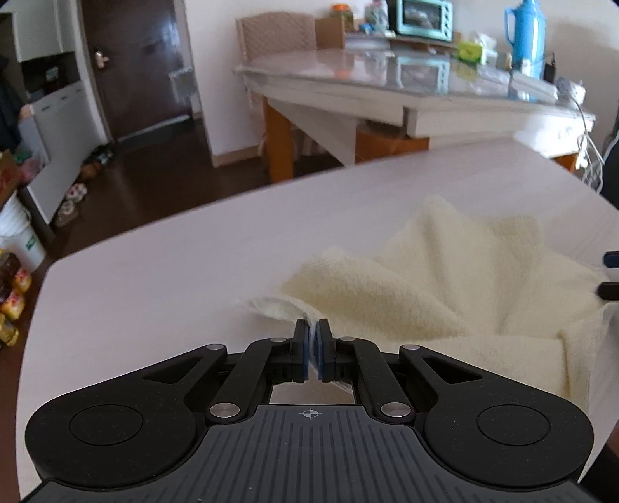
Operator: Give me the depth of the dark door. (Unit: cm)
Robot: 219.2 centimeters
Operator: Report the depth value at the teal toaster oven. (Unit: cm)
Robot: 127.8 centimeters
